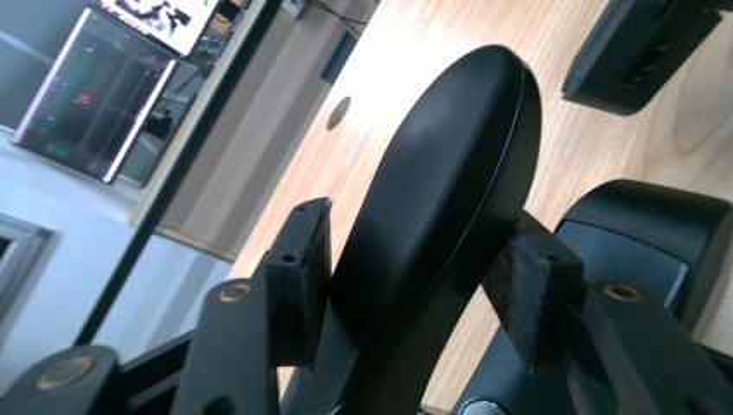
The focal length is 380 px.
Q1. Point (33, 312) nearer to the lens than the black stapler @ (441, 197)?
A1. No.

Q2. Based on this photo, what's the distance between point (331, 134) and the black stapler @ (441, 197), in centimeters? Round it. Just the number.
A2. 41

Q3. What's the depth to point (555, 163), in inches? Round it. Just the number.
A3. 7

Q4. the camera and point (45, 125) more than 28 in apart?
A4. Yes.

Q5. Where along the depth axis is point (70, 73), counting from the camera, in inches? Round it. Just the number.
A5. 59

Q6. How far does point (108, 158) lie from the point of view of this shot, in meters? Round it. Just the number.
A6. 1.60

